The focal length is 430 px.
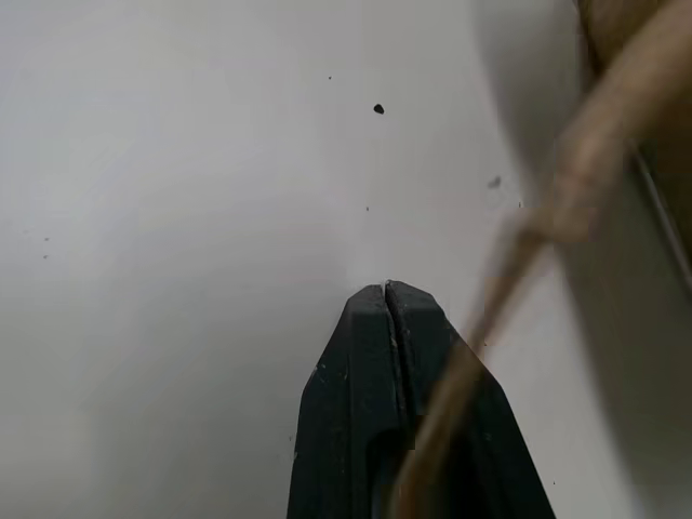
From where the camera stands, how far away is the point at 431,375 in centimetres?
6.6

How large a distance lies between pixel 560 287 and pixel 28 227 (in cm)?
13.1

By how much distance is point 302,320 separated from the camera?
3.89 inches

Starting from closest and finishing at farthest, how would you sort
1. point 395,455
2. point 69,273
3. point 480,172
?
point 395,455 → point 69,273 → point 480,172

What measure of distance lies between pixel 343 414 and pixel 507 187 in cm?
8.8

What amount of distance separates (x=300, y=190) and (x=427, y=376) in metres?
0.06

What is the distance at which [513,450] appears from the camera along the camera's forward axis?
60 mm

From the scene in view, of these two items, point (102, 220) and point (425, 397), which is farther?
point (102, 220)

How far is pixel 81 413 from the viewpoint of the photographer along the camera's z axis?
86mm

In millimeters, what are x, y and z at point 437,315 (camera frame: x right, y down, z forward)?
(18, 10, 79)

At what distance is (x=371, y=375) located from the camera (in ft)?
0.22

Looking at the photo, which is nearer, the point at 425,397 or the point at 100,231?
the point at 425,397

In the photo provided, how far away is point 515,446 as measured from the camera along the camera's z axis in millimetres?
61

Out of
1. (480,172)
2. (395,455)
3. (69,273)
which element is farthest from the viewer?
(480,172)

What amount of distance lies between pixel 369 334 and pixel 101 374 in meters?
0.06

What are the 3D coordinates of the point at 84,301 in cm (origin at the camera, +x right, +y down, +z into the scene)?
(-5.4, 0.9, 9.0)

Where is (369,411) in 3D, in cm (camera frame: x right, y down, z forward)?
(0.4, 2.2, 6.2)

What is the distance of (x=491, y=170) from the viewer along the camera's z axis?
0.12 m

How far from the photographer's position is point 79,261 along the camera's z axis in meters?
0.09

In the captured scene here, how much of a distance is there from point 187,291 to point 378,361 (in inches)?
1.92

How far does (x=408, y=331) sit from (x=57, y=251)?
0.08 metres

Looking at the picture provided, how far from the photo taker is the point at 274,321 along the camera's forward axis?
0.10m

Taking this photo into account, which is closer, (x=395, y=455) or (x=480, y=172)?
(x=395, y=455)
